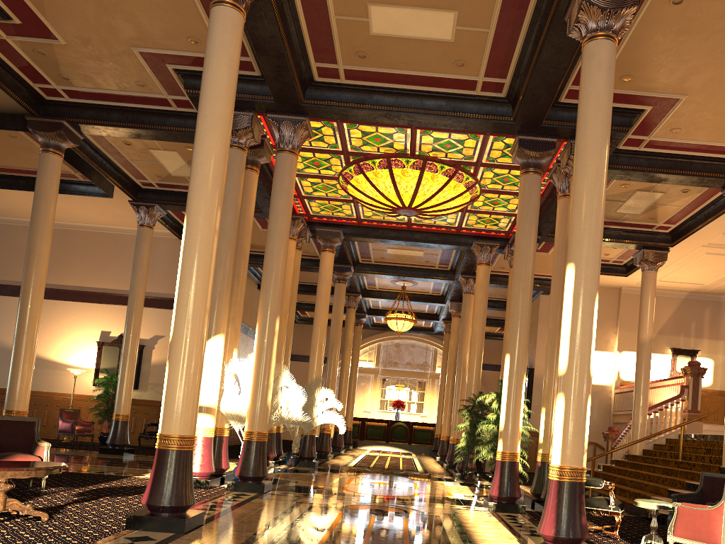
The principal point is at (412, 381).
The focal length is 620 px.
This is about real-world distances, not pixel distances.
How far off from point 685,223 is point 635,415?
4.51 metres

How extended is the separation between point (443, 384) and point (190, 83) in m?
18.7

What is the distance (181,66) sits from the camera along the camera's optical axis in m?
9.08

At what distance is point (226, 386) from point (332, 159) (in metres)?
4.95

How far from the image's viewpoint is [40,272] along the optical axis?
1044cm

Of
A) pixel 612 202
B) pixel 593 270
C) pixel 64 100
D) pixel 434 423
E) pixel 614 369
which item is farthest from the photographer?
pixel 434 423

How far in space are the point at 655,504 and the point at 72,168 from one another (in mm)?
13634

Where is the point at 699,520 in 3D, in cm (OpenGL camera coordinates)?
(291, -139, -615)

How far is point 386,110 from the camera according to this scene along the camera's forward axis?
30.7ft

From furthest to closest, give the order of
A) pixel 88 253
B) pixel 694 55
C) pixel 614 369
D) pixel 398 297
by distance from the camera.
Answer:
pixel 398 297
pixel 614 369
pixel 88 253
pixel 694 55

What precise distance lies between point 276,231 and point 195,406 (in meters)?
4.35

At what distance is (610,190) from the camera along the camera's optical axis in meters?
12.4

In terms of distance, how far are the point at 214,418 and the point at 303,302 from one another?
17.9m

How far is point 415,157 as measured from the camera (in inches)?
445

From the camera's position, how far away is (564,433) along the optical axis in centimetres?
611

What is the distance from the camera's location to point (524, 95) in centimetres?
860

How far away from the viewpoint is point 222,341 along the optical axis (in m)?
9.63

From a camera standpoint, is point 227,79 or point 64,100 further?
point 64,100

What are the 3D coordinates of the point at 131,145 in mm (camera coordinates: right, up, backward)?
(-5525, 4609, -12019)

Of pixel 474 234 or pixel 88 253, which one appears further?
pixel 88 253

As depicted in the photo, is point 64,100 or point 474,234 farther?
point 474,234

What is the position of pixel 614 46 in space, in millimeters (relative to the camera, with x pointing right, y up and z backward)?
(2079, 3497, -6422)

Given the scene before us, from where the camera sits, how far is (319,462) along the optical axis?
16.6 m
